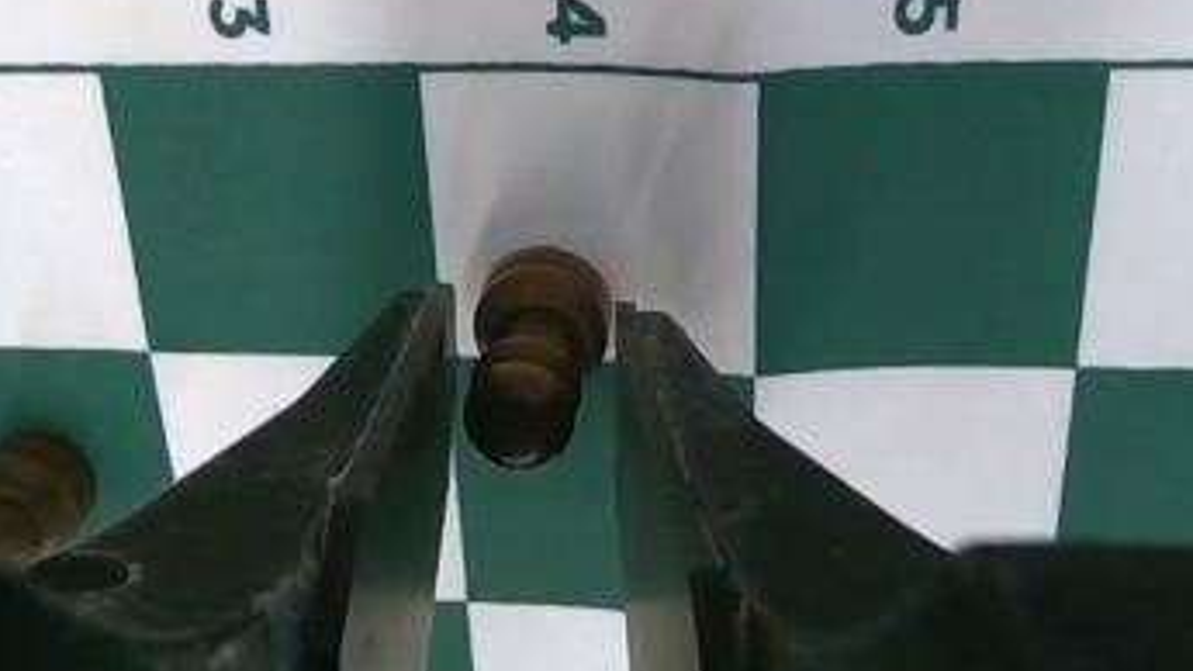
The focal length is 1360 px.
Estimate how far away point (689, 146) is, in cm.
14.9
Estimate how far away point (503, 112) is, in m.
0.15
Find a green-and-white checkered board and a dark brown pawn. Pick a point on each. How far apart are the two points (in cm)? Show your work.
Green-and-white checkered board: pixel (1087, 205), depth ~ 14.7 cm
Dark brown pawn: pixel (541, 309), depth ~ 15.0 cm
Gap in the image plane ~ 6.1 cm
Depth gap = 15.0 - 14.7 = 0.3 cm
Straight-line distance = sqrt(gap in the image plane**2 + depth gap**2) = sqrt(6.1**2 + 0.3**2) = 6.1 cm
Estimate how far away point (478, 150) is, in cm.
15.2
